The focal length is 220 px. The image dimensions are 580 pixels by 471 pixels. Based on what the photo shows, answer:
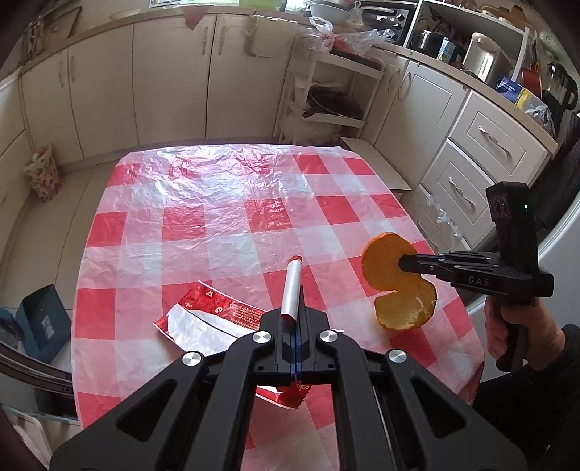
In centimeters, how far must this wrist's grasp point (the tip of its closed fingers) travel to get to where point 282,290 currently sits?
10.0

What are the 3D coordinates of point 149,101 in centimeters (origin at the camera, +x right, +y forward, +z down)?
(-65.5, 75.6, -63.0)

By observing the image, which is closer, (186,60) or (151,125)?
(186,60)

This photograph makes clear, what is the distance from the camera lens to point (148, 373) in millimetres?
139

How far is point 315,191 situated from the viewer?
13.69 inches

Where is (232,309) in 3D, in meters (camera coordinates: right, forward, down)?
(-0.051, 0.191, 0.068)

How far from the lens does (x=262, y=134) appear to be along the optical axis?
1.13 meters

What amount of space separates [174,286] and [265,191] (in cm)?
18.7

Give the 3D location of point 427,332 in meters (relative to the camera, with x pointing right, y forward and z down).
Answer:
(0.174, 0.219, 0.121)

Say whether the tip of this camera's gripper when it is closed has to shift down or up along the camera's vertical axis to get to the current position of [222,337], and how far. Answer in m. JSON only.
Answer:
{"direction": "down", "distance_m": 0.049}

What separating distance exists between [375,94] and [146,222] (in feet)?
3.55

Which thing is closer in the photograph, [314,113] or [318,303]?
[318,303]

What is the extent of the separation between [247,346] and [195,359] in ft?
0.07

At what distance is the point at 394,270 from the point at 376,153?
0.87 metres

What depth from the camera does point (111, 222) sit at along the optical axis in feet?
0.74

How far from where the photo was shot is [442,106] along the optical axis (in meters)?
0.57

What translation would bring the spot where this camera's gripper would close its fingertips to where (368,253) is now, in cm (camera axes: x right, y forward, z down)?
(8.1, 8.3, -1.6)

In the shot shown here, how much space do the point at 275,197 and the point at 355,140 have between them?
836 mm

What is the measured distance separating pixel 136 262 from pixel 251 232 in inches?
5.63

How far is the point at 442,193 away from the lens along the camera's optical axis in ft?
2.17

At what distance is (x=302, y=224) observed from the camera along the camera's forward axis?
0.970 feet

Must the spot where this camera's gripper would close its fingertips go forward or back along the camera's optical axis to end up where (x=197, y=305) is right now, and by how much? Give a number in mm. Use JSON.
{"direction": "forward", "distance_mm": 57}

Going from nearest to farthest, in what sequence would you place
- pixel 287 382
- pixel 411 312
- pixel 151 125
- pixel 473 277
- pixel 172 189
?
1. pixel 287 382
2. pixel 473 277
3. pixel 411 312
4. pixel 172 189
5. pixel 151 125

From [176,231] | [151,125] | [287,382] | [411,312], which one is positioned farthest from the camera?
[151,125]

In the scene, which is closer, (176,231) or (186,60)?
(176,231)

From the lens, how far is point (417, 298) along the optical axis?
206mm

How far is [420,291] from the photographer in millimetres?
206
